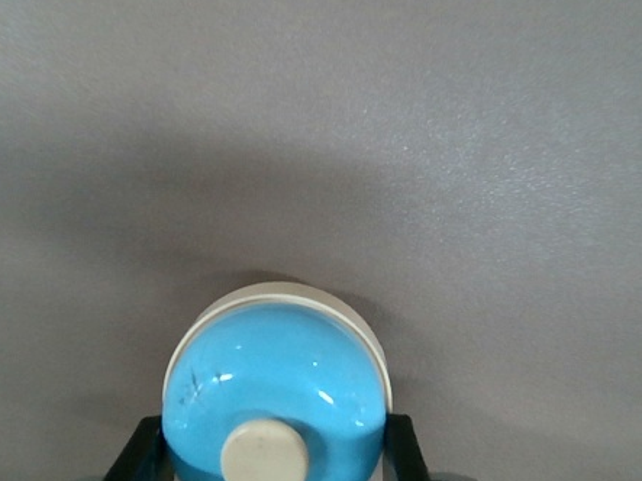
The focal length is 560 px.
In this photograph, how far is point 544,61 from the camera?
0.549 feet

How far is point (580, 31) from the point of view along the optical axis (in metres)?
0.166

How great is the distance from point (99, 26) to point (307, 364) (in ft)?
0.394

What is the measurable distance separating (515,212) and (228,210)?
0.088m

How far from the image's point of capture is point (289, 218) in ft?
0.571

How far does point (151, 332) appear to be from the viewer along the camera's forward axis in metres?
0.179

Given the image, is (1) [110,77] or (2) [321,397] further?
(1) [110,77]

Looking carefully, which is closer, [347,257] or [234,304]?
[234,304]

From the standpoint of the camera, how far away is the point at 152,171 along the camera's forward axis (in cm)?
17.3

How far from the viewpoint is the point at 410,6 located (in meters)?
0.166

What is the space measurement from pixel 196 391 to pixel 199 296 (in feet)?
0.169

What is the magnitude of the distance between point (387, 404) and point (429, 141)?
7.8cm

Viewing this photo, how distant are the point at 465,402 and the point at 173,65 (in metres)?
0.139

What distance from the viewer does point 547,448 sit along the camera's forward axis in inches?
7.11

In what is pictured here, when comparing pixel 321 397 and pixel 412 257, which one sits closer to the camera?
pixel 321 397

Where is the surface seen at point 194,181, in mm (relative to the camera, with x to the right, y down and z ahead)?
(-39, -18, 173)

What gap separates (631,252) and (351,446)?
10.7cm

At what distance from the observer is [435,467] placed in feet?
0.598

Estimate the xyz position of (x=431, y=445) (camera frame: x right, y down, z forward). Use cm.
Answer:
(3.5, 6.6, 18.1)

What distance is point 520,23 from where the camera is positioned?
166 mm

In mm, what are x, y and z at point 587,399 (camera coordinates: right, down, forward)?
(85, 50, 179)
